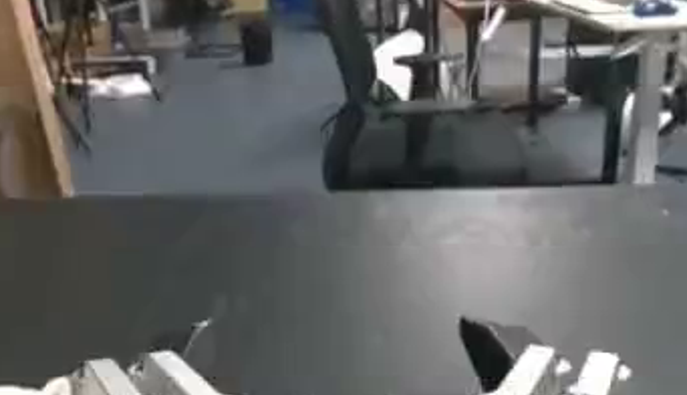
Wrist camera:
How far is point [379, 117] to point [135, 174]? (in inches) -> 73.2
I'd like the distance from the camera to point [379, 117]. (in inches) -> 65.6
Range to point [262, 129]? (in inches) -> 145.7
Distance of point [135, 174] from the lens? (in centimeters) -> 315.7
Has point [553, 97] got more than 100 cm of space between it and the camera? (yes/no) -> Yes.
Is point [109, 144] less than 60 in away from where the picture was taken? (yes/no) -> No.
